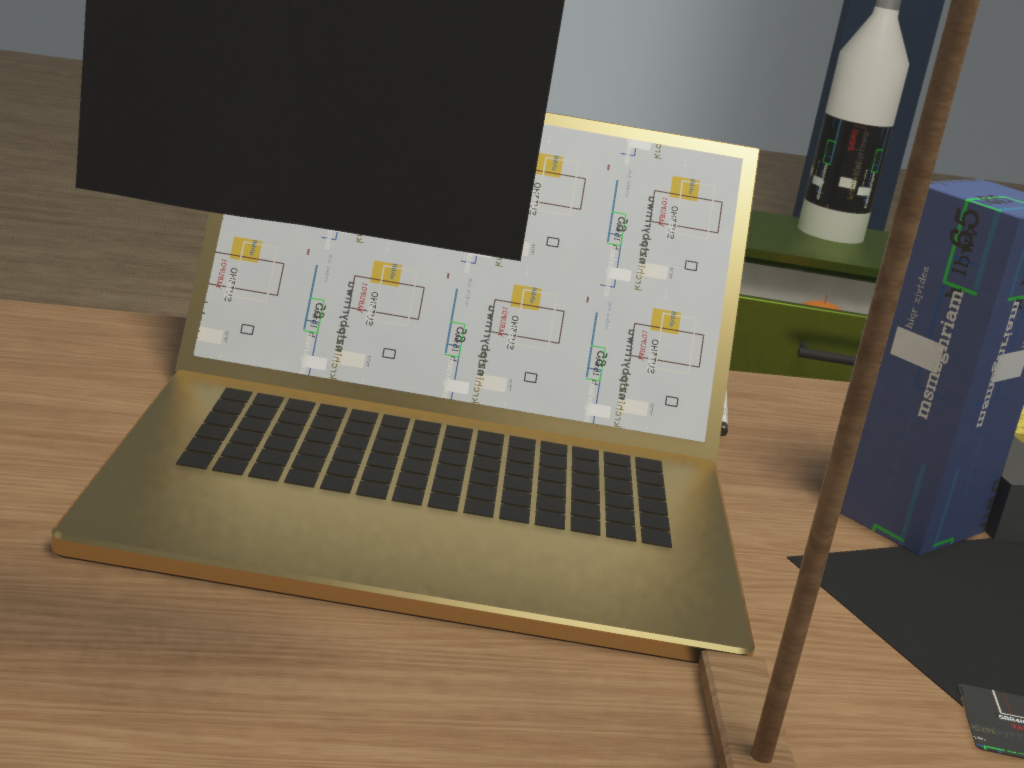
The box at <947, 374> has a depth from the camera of 78 cm.
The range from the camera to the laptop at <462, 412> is 86 cm.
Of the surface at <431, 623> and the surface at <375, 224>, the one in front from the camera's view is the surface at <375, 224>.
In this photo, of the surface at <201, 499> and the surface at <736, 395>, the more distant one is the surface at <736, 395>.
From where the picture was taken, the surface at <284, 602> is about 66 cm away.
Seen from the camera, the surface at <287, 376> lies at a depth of 86 cm.
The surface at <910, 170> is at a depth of 49 cm.
